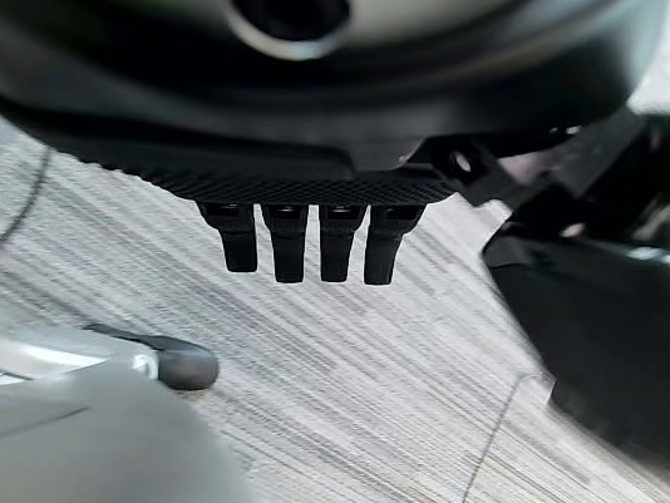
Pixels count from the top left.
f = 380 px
range the surface at [615, 116] to the surface at [290, 269] ... 13.0 cm
dist the surface at [300, 210] to the surface at [163, 341] ... 46.4 cm
farther from camera (the surface at [163, 341] vs the surface at [290, 269]) ... the surface at [163, 341]
farther from camera (the surface at [597, 70] vs the surface at [300, 210]) ... the surface at [300, 210]
